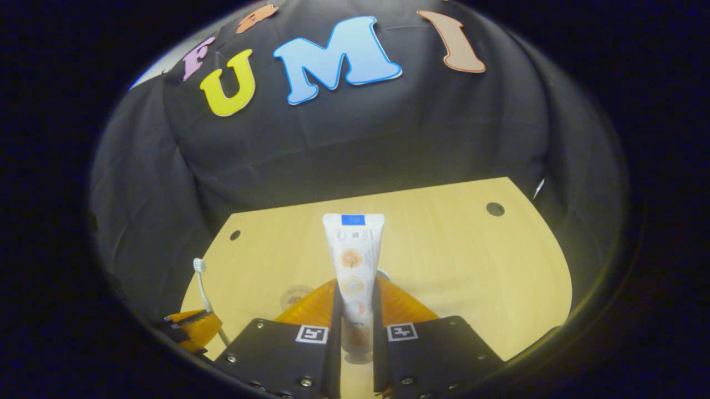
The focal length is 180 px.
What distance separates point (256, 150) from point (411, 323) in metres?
0.655

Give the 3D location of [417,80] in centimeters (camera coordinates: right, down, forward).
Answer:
(15.6, -35.2, 32.3)

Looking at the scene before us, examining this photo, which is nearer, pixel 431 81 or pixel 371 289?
pixel 371 289

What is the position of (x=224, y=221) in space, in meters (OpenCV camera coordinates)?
(-0.764, 0.115, 0.824)

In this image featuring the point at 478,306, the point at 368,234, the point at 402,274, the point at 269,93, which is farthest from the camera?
the point at 269,93

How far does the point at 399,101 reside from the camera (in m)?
0.372

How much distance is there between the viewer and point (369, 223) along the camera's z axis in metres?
0.112

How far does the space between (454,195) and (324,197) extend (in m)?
0.418

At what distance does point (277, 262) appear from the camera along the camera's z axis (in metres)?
0.404

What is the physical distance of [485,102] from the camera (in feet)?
1.063

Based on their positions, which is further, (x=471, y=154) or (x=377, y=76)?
(x=471, y=154)

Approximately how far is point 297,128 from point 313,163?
0.438 ft

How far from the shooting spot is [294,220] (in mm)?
528

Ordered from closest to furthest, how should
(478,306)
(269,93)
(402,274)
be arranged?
(478,306) → (402,274) → (269,93)

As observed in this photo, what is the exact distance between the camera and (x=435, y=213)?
424mm

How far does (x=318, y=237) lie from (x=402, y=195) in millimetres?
279

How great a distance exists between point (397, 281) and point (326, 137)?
0.444m

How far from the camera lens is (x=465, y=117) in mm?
370

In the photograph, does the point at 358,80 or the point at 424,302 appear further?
the point at 358,80

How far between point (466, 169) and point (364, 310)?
1.762 feet

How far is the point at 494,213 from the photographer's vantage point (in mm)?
357

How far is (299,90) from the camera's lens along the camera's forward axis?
0.379 m

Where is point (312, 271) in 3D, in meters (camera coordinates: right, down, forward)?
(-0.097, 0.173, 0.366)
